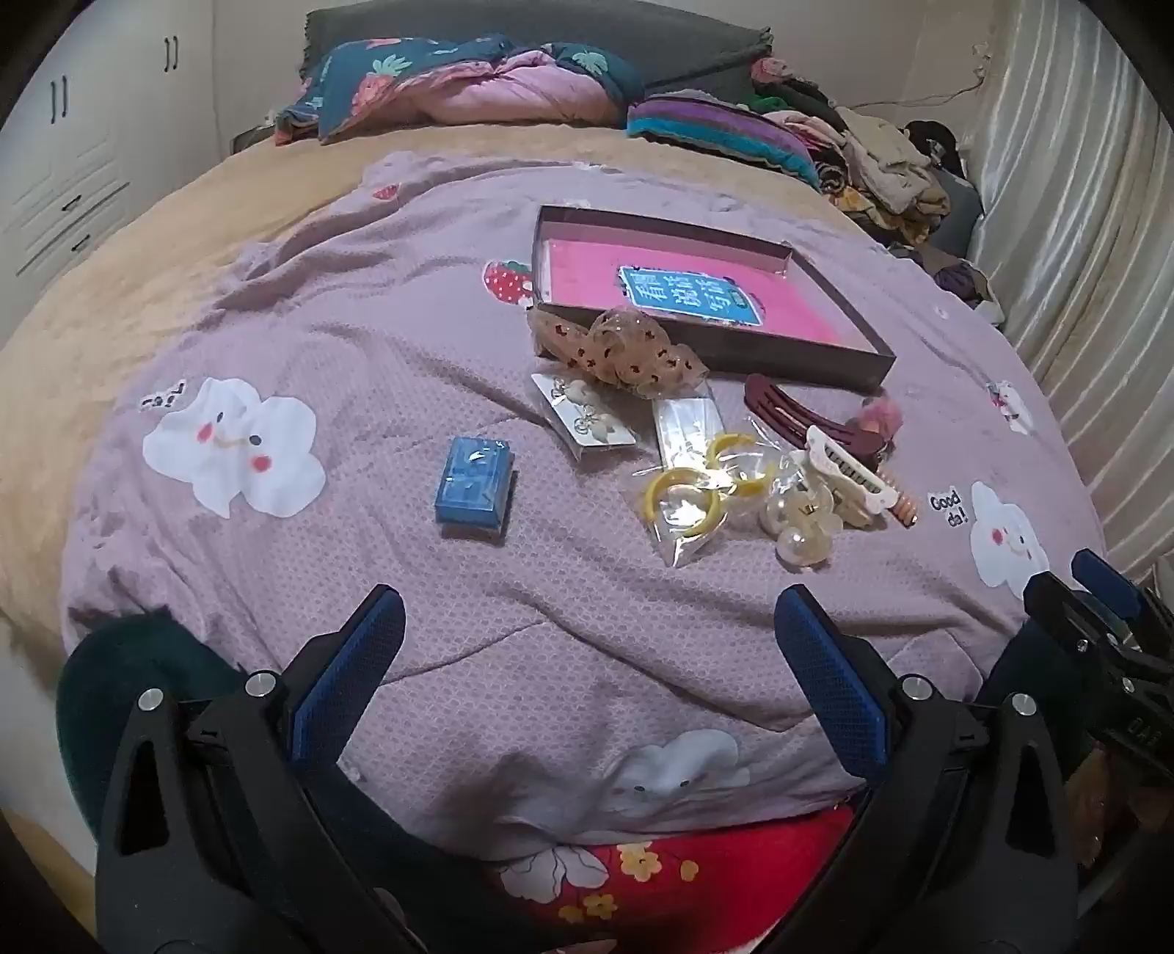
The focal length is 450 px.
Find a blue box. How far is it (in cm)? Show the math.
Pixel: (473, 481)
Opposite edges: (441, 477), (509, 487)
Apparent size = √((509 − 441)² + (487 − 477)²) = 69 px
True size ≈ 3.3 cm
Distance from the camera = focal length × true size ÷ apparent size = 450 × 3.3 ÷ 69 = 21.5 cm
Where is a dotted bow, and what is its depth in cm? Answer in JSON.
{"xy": [624, 352], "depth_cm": 23.3}
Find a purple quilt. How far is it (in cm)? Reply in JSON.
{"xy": [366, 330], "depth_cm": 27.9}
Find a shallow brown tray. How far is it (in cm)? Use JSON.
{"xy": [807, 360], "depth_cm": 31.0}
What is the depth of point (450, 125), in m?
0.99
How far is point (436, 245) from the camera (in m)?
0.38
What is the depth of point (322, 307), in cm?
31.5
